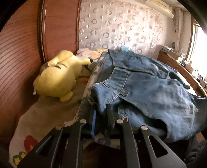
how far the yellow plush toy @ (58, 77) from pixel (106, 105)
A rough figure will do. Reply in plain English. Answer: About 30 cm, straight-line.
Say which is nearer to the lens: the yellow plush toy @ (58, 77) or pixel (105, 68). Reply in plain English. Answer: Pixel (105, 68) is the nearer one.
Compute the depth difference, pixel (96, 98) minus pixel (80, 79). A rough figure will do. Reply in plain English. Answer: Estimated -42 cm.
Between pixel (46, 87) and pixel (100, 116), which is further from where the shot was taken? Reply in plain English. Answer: Pixel (46, 87) is further.
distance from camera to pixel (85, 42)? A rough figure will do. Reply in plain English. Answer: I'd estimate 187 cm.
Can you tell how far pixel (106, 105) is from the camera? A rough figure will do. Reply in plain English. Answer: Depth: 11 cm.
